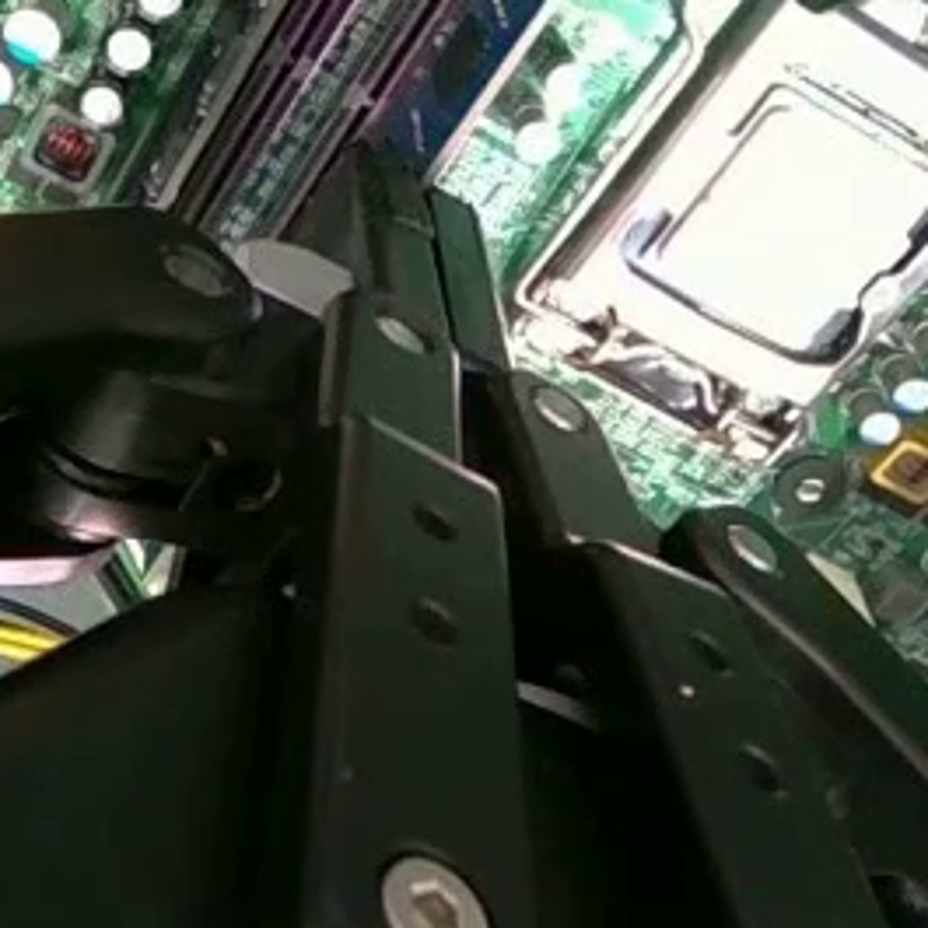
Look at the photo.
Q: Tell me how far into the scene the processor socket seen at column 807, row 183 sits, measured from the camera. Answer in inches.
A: 7.7 inches
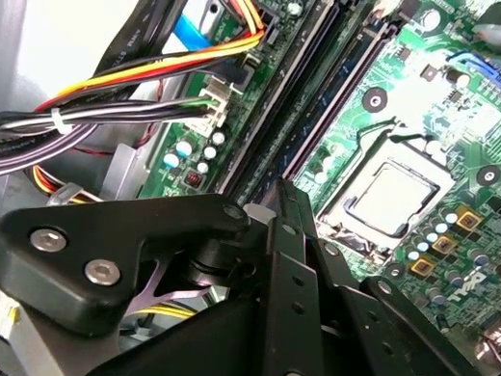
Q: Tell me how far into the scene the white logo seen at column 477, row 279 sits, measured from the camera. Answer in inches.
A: 9.3 inches
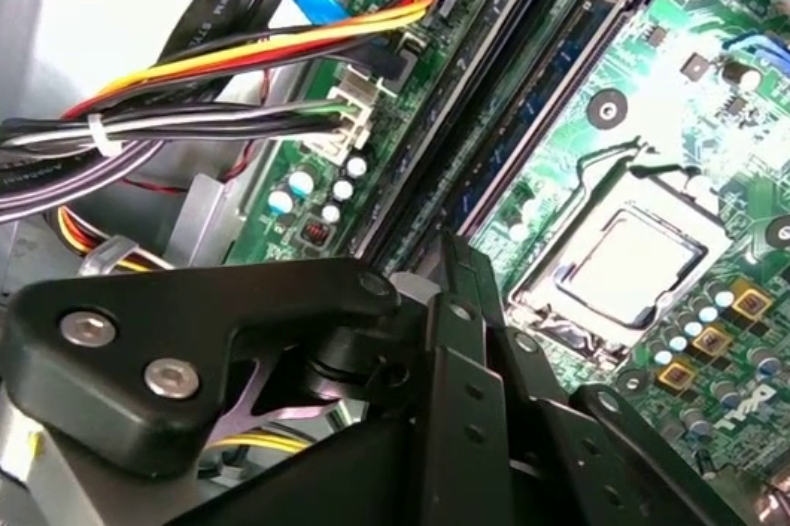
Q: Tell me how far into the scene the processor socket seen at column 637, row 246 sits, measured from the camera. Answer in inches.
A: 7.6 inches
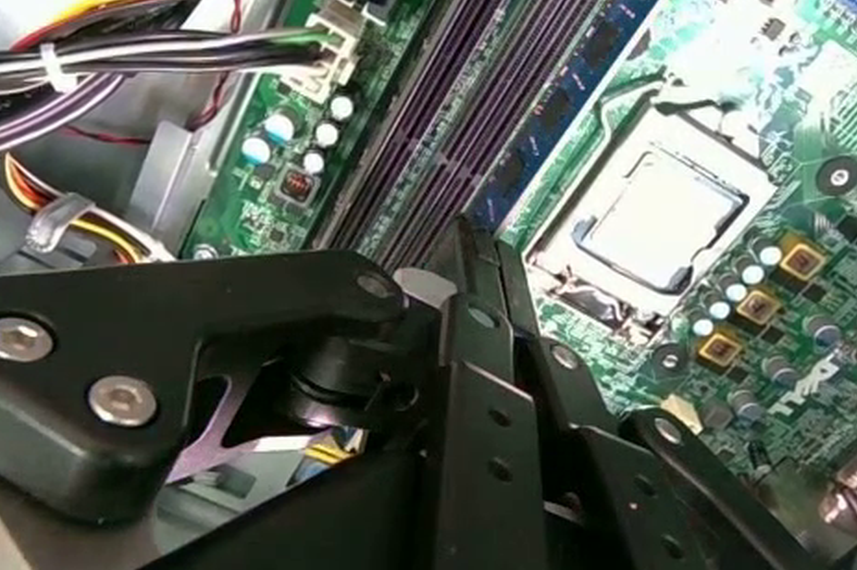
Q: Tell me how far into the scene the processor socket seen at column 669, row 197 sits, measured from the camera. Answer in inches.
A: 8.2 inches
